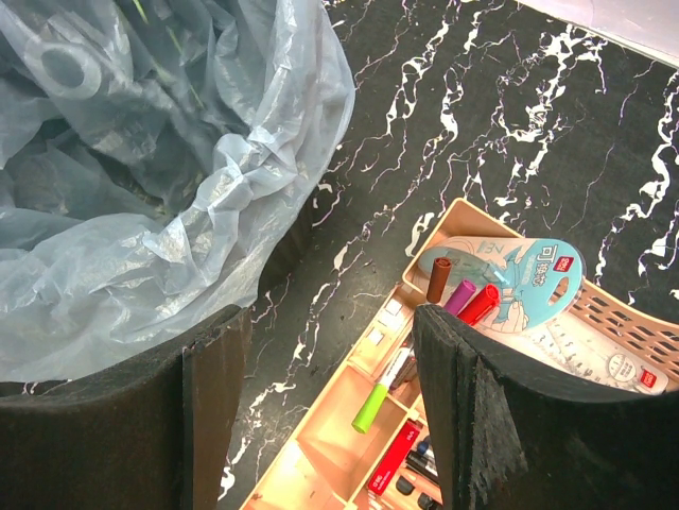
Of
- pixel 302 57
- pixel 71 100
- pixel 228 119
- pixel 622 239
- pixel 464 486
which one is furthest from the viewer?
pixel 622 239

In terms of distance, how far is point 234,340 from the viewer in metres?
0.127

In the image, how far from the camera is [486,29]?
47.1 centimetres

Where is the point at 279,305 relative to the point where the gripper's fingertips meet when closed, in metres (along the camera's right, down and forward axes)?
(-0.053, 0.030, 0.273)

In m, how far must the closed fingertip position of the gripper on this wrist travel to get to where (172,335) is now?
0.065

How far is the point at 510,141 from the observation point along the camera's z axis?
1.453ft

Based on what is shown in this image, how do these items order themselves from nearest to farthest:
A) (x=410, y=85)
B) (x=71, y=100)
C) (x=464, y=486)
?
(x=464, y=486) → (x=71, y=100) → (x=410, y=85)

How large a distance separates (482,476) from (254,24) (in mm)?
225

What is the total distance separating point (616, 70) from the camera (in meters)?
0.453

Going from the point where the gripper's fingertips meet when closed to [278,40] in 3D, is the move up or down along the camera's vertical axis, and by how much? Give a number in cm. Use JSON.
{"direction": "up", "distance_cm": 10.4}

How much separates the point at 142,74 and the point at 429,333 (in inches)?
10.82

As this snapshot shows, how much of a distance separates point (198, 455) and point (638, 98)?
21.46 inches

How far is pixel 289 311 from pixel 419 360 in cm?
28.9

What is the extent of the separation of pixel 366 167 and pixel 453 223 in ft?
0.384

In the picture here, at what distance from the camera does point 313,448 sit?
14.29 inches

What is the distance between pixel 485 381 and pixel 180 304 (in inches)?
4.67

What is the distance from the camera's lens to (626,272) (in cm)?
41.0

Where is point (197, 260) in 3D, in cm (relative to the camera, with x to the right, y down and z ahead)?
(-5.4, 0.1, 15.7)

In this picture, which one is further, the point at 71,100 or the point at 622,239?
the point at 622,239

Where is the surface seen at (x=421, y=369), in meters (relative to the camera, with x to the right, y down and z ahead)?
(0.027, 0.037, 0.138)

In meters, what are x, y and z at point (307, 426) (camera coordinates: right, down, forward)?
(-0.029, 0.147, 0.366)

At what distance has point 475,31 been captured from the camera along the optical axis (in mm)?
471

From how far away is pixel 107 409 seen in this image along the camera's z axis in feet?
0.176

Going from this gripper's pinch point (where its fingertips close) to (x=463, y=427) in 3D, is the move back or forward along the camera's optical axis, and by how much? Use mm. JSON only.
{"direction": "back", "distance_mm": 51}

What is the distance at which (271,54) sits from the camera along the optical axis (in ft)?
0.571

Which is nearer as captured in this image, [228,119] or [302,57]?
[302,57]

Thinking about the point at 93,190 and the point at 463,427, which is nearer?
the point at 463,427
